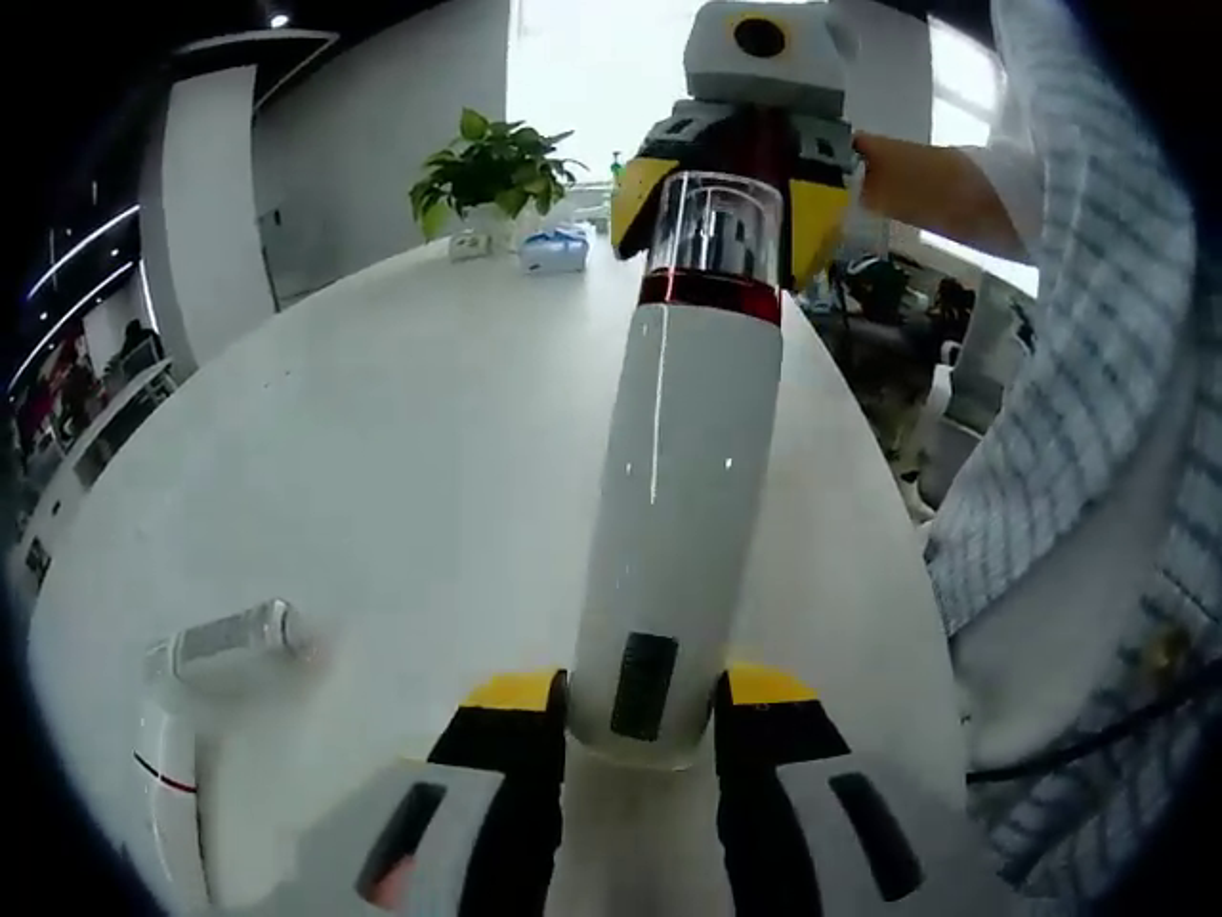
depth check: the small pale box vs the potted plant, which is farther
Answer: The potted plant.
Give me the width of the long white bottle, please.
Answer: 0.036 m.
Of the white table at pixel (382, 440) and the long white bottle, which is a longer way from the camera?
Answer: The white table.
